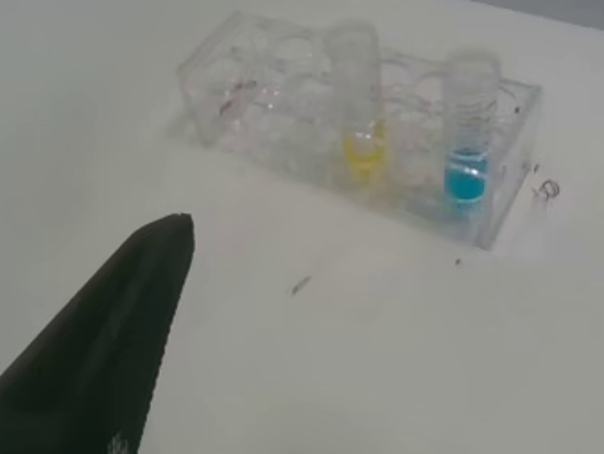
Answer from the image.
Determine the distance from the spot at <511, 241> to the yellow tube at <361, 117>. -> 0.129m
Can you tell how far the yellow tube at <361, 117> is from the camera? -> 0.371m
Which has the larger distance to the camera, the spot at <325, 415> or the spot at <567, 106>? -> the spot at <567, 106>
